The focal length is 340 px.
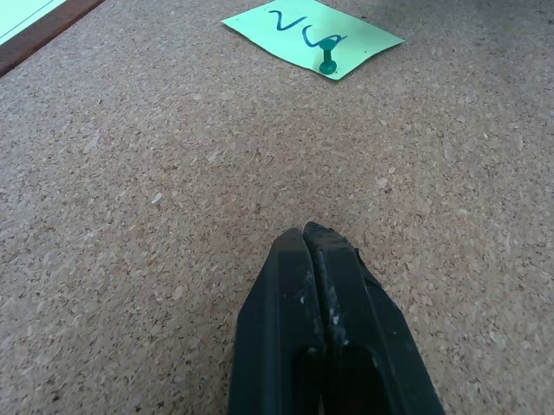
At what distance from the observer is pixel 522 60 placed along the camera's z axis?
15.6 cm

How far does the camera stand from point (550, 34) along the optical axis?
0.167 meters

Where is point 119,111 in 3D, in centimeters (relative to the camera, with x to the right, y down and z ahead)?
(-6.8, -4.2, 14.5)

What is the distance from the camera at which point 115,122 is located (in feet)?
0.463

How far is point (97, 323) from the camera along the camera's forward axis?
9.5 cm

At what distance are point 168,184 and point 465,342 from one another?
0.342ft

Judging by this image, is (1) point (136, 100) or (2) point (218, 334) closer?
(2) point (218, 334)

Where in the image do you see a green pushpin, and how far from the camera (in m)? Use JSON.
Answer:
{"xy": [328, 63], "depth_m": 0.153}

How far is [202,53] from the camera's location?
167 mm

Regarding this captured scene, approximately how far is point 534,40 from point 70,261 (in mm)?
223

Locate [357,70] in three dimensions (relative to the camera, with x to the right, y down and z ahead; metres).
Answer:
(0.037, -0.064, 0.156)

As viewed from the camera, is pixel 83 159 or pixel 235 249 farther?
pixel 83 159

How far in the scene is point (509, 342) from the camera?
3.50 inches

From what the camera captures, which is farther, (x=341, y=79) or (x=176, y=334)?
(x=341, y=79)

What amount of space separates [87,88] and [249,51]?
7.8 centimetres

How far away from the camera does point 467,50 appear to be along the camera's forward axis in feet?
0.531

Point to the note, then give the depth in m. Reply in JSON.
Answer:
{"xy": [302, 26], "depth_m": 0.178}

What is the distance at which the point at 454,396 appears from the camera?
0.271 feet

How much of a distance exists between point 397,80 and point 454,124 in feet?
0.108
